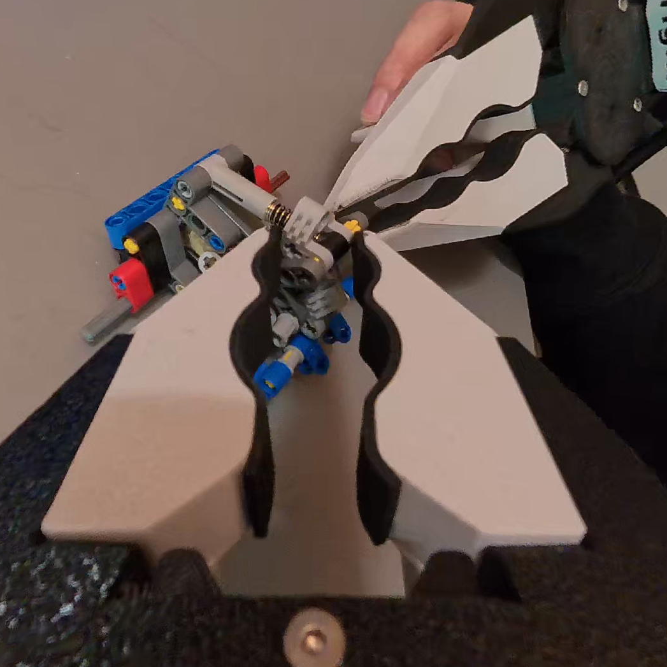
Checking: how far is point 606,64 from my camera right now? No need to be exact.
~8 inches

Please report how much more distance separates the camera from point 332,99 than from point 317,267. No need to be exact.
~5 inches

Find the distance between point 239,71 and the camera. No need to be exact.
~9 inches

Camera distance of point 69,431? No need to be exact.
~3 inches

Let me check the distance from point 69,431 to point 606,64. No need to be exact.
~9 inches

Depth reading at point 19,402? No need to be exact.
~5 inches

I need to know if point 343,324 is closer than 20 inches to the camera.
yes

